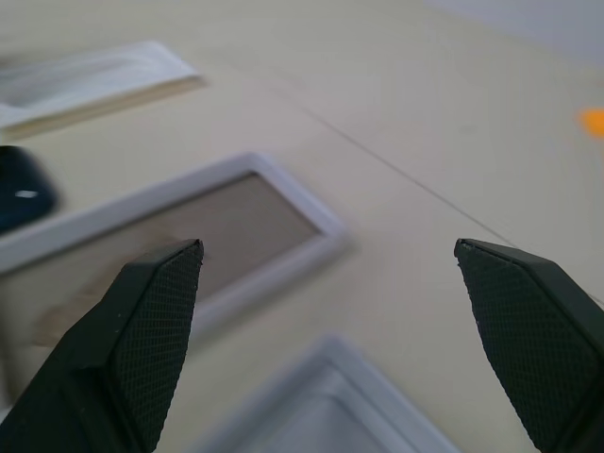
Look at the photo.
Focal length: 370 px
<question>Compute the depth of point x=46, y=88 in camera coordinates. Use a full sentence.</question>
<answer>In this image, the depth of point x=46, y=88 is roughly 323 mm.</answer>
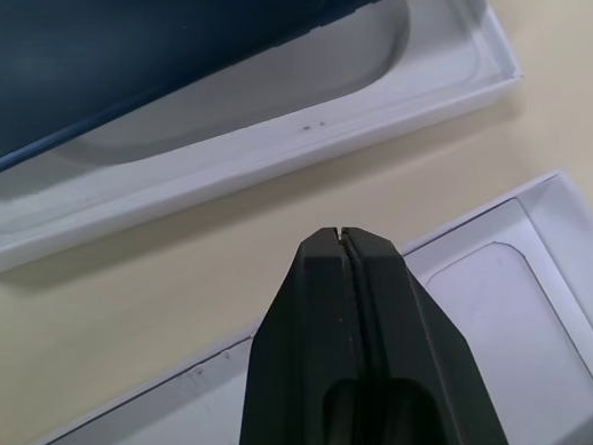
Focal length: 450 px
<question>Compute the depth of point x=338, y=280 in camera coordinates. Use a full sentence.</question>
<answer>In this image, the depth of point x=338, y=280 is roughly 74 mm.</answer>
